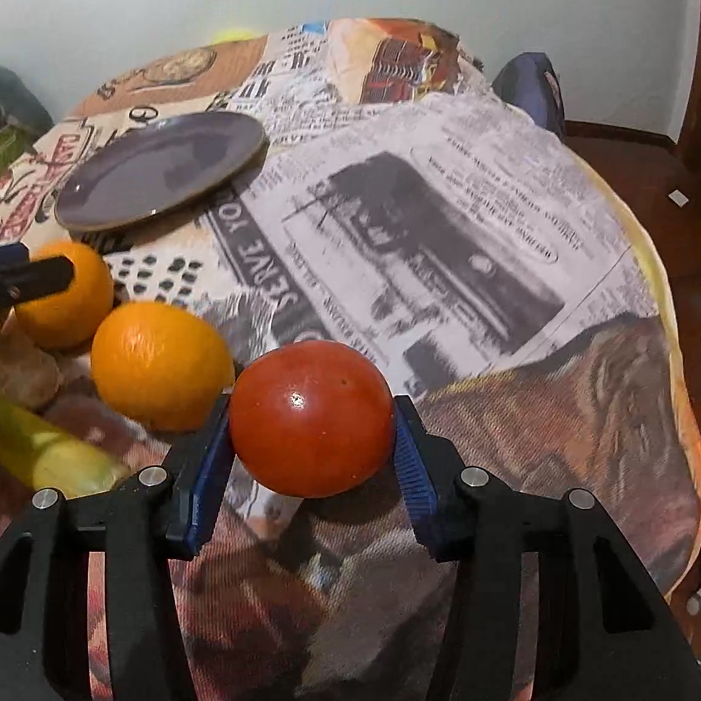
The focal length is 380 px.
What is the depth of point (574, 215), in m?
0.198
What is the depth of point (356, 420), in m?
0.094
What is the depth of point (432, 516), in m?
0.066
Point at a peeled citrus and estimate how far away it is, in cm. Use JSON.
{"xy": [24, 368], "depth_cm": 17.2}
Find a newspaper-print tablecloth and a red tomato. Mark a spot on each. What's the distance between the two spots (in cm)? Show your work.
Newspaper-print tablecloth: pixel (442, 228), depth ≈ 20.5 cm
Red tomato: pixel (312, 418), depth ≈ 9.2 cm
Difference in the image plane ≈ 10.7 cm
Depth difference = 20.5 − 9.2 = 11.3 cm
Straight-line distance = √(difference in the image plane² + depth difference²) = √(10.7² + 11.3²) = 15.6 cm
